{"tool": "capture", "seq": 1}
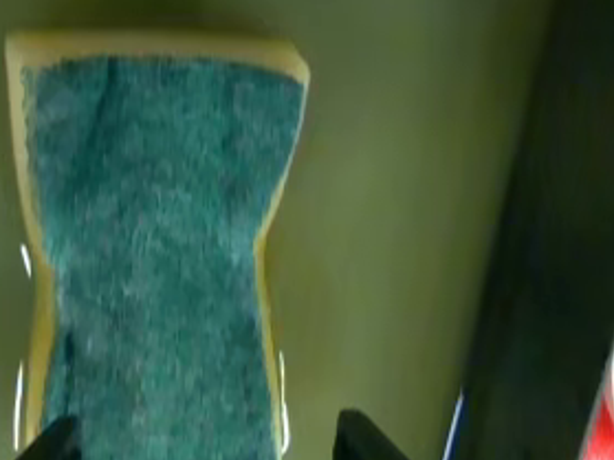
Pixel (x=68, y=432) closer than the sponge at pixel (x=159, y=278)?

Yes

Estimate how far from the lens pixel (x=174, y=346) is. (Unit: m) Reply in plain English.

In this image, the depth of pixel (x=174, y=346) is roughly 0.132 metres.

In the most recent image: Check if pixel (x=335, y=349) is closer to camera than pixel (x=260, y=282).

No

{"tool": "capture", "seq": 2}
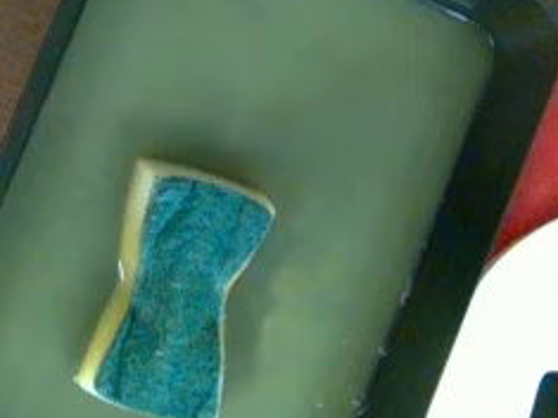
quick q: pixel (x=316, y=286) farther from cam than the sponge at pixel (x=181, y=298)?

Yes

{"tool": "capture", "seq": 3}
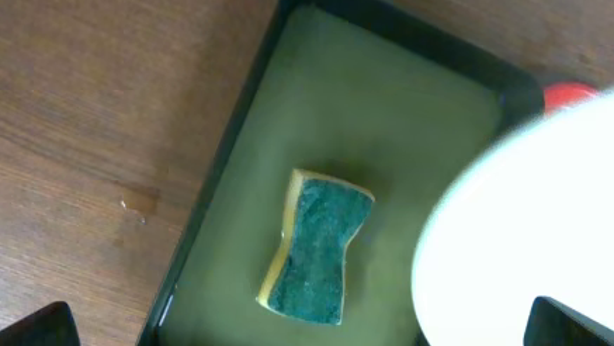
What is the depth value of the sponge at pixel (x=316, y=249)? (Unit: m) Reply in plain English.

The distance from the camera to the sponge at pixel (x=316, y=249) is 0.291 metres.

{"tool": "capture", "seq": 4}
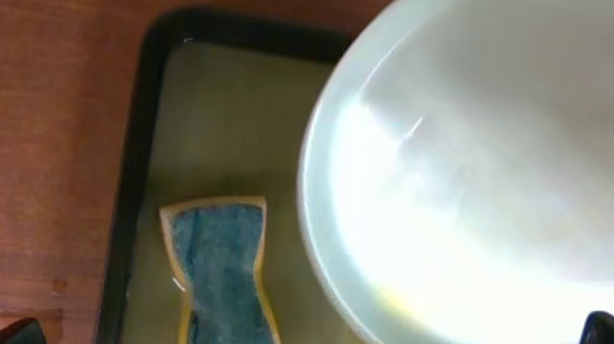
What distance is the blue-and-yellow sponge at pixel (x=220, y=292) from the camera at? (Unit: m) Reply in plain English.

The estimated depth of the blue-and-yellow sponge at pixel (x=220, y=292) from the camera is 0.273 metres.

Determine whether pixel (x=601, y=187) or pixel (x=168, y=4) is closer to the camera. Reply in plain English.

When pixel (x=601, y=187) and pixel (x=168, y=4) are compared by distance to the camera, the closer is pixel (x=601, y=187).

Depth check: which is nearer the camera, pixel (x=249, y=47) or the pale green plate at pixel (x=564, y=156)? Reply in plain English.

Of pixel (x=249, y=47) and the pale green plate at pixel (x=564, y=156), the one in front from the camera's view is the pale green plate at pixel (x=564, y=156).

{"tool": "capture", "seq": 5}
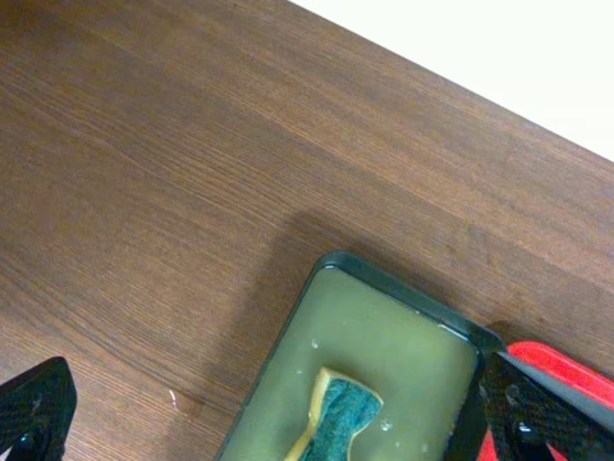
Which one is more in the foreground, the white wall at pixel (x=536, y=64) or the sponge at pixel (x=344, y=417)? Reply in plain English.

Comparing the white wall at pixel (x=536, y=64) with the sponge at pixel (x=344, y=417), the nearer to the camera is the sponge.

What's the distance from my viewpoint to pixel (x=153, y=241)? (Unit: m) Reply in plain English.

The camera sees pixel (x=153, y=241) at a depth of 0.377 metres.

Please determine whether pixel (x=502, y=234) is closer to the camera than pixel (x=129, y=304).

No

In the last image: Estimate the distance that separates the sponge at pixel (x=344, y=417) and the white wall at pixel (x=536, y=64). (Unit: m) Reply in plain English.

The sponge at pixel (x=344, y=417) and the white wall at pixel (x=536, y=64) are 0.378 metres apart.

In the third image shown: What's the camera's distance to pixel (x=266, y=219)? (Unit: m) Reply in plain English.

Seen from the camera, pixel (x=266, y=219) lies at a depth of 0.311 metres.

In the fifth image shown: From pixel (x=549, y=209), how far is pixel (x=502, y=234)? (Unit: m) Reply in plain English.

The estimated distance from pixel (x=502, y=234) to pixel (x=549, y=209) is 0.067 metres.

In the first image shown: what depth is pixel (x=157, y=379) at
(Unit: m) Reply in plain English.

From the lens, pixel (x=157, y=379) is about 0.133 metres away.

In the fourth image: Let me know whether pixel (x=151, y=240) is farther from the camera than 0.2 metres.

Yes

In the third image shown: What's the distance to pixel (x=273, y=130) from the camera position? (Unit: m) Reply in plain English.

The depth at pixel (x=273, y=130) is 0.311 metres.

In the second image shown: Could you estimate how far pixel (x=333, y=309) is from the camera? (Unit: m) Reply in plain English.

Pixel (x=333, y=309) sits 0.339 metres from the camera.

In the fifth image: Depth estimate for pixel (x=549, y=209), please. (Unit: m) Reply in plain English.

The photo places pixel (x=549, y=209) at a depth of 0.460 metres.

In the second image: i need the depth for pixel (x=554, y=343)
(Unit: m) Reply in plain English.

As far as I can tell, pixel (x=554, y=343) is 0.370 metres from the camera.

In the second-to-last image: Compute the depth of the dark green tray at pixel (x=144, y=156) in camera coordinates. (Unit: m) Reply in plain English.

The photo places the dark green tray at pixel (x=144, y=156) at a depth of 0.290 metres.

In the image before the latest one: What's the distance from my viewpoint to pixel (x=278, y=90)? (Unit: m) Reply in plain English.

The estimated depth of pixel (x=278, y=90) from the camera is 0.308 metres.

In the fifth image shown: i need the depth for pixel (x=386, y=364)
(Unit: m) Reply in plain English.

Measured from the camera, pixel (x=386, y=364) is 0.381 metres away.

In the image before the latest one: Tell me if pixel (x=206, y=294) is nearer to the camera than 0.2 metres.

No

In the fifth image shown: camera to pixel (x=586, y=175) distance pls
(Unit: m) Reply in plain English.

Pixel (x=586, y=175) sits 0.479 metres from the camera.

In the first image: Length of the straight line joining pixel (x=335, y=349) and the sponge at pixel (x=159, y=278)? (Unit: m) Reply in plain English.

As the crow flies, pixel (x=335, y=349) to the sponge at pixel (x=159, y=278) is 0.056 metres.

